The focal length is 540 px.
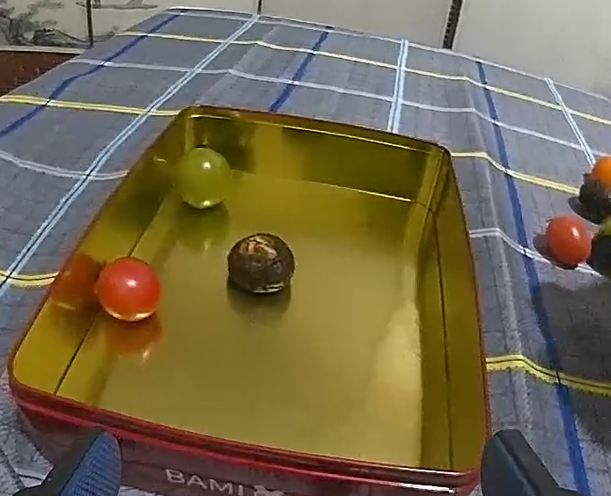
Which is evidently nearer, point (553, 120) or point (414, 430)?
point (414, 430)

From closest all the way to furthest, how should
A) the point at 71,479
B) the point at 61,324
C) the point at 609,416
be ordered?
the point at 71,479 → the point at 61,324 → the point at 609,416

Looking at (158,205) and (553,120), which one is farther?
(553,120)

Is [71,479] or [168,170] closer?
[71,479]

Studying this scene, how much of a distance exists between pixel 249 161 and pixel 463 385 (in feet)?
0.710

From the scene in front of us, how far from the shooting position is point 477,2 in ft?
3.052

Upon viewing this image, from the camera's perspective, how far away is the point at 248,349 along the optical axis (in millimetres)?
255

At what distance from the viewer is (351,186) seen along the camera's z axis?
0.371 metres

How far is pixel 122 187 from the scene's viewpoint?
0.872ft

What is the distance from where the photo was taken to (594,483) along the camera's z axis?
8.13 inches

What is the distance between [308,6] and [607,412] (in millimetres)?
1127

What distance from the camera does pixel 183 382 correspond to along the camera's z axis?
234mm

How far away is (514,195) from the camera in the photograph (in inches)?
15.58

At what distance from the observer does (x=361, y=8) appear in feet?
3.537

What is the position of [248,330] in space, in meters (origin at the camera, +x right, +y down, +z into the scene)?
(-0.028, 0.041, 0.264)

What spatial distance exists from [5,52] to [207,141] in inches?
60.11

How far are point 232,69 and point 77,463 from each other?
0.501 meters

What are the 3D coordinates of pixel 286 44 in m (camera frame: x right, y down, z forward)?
(-0.022, -0.248, 0.623)

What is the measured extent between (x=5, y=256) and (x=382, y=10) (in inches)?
38.57

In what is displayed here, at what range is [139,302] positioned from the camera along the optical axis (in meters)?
0.245

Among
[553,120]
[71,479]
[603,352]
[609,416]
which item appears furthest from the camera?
[553,120]

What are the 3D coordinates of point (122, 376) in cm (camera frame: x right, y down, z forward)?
(-8.3, 5.8, 23.1)

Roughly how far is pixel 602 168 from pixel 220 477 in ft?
1.358
